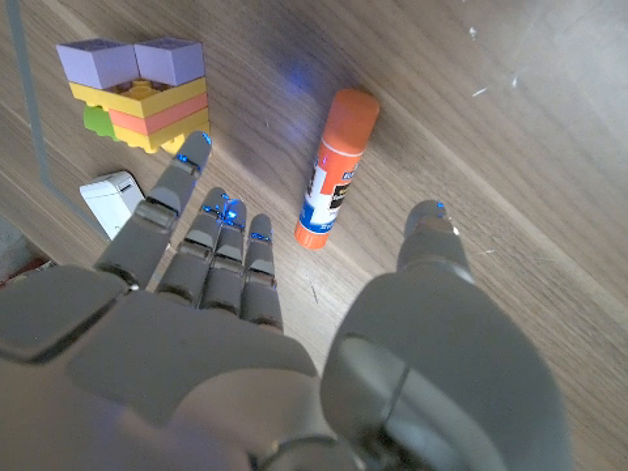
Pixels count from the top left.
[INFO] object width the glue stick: 1.0 inches.
